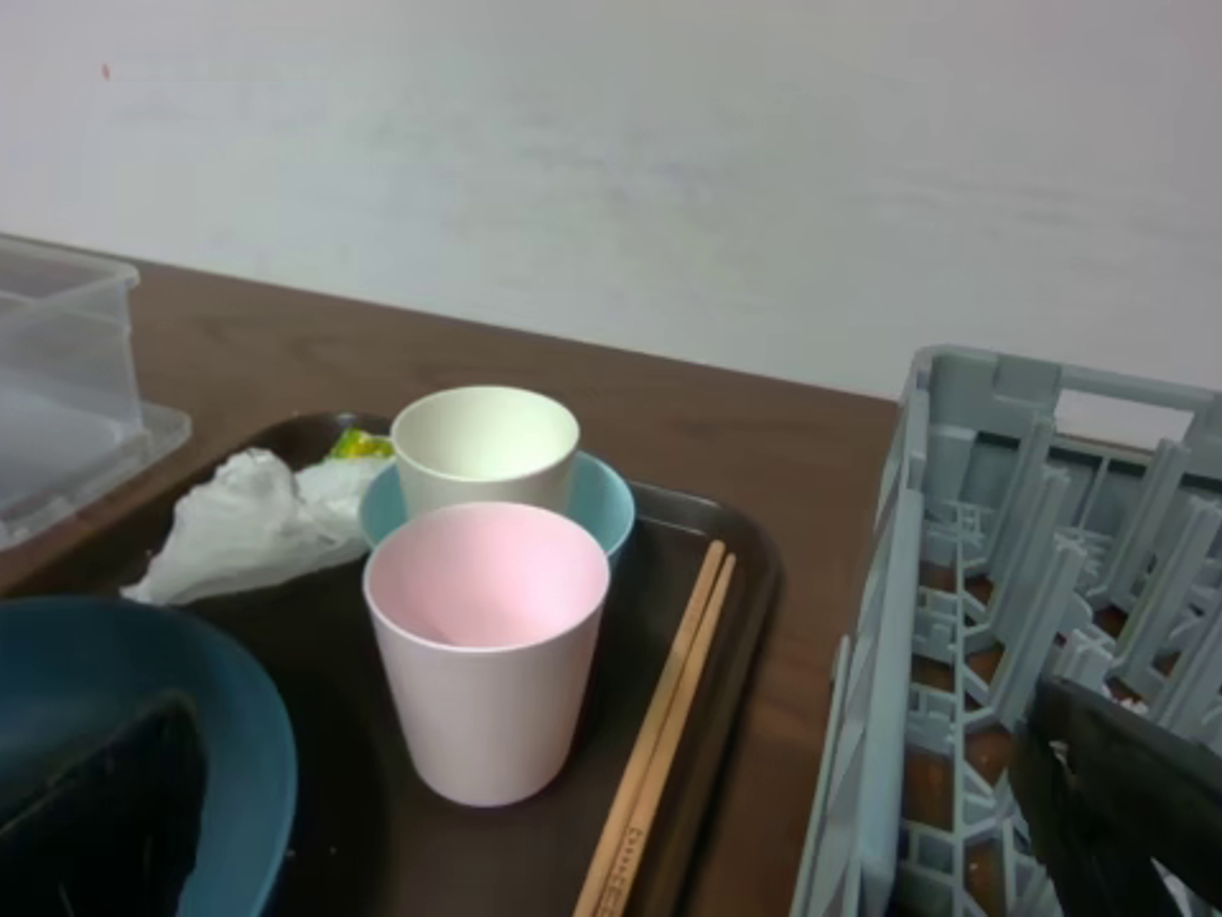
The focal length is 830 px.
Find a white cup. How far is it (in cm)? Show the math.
Pixel: (487, 436)
Endpoints: (396, 455), (576, 446)
Size in the image = √((576 - 396)² + (455 - 446)²) = 180 px
Actual size ≈ 7.1 cm
Depth = focal length · actual size / size in the image = 830 · 7.1 / 180 = 32.7 cm
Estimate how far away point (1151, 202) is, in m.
0.49
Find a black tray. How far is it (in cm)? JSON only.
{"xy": [408, 854], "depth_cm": 26.5}
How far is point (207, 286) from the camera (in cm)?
73.3
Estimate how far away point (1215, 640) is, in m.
0.29
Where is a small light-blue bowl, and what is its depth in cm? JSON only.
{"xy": [599, 492], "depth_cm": 38.0}
